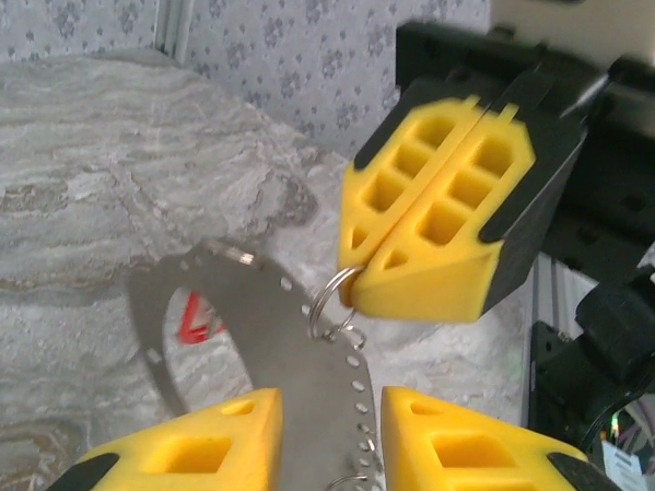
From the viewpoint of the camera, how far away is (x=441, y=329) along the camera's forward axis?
1.476 ft

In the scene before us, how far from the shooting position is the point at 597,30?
12.0 centimetres

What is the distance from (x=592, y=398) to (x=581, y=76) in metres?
0.378

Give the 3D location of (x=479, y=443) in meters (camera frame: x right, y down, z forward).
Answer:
(0.025, 0.033, 0.071)

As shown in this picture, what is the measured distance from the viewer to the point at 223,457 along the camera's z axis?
0.070 metres

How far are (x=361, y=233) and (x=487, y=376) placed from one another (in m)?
0.364

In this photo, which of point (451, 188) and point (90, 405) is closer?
point (451, 188)

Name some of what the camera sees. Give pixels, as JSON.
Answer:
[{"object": "red key", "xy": [189, 328]}, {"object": "small wire ring", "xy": [314, 307]}]

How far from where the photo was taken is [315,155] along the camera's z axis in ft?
2.126

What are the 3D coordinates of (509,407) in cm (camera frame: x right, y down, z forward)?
(17.2, 15.3, 40.2)

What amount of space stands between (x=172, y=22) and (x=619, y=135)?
32.37 inches

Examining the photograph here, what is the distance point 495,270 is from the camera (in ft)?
0.363

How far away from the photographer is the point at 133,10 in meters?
0.703

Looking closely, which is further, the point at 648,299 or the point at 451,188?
the point at 648,299

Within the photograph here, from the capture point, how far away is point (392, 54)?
66.7 centimetres

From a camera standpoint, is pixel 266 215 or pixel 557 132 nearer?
pixel 557 132

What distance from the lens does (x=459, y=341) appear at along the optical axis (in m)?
0.448

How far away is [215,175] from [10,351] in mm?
291
